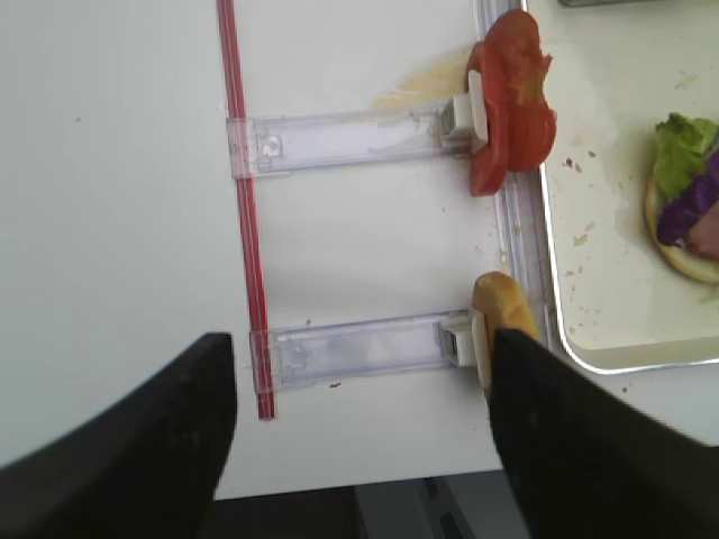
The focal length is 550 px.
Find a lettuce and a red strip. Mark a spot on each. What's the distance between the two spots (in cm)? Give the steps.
Lettuce: at (682, 139), depth: about 30.9 cm
Red strip: at (251, 236), depth: about 35.1 cm
Gap across the image: about 25.5 cm
Depth gap = 35.1 - 30.9 = 4.2 cm
Straight-line distance = sqrt(gap across the image^2 + depth gap^2) = sqrt(25.5^2 + 4.2^2) = 25.8 cm
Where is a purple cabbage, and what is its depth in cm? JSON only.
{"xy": [682, 212], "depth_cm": 32.7}
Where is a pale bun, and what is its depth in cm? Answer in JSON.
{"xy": [702, 270], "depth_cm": 34.2}
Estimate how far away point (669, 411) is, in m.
0.354
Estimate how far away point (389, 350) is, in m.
0.352
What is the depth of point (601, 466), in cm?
7.1
